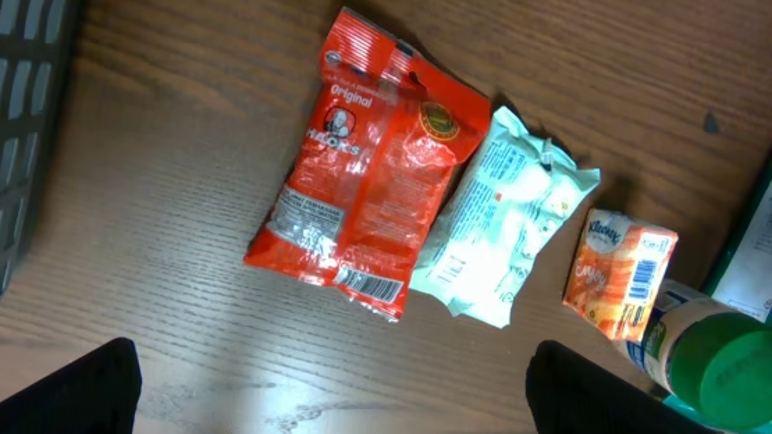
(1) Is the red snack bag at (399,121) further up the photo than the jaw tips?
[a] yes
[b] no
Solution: [a] yes
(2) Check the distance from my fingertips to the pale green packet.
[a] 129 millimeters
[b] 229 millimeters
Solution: [b] 229 millimeters
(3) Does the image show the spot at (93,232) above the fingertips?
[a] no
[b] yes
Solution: [b] yes
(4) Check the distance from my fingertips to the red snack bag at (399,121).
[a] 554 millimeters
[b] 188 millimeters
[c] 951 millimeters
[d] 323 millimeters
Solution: [b] 188 millimeters
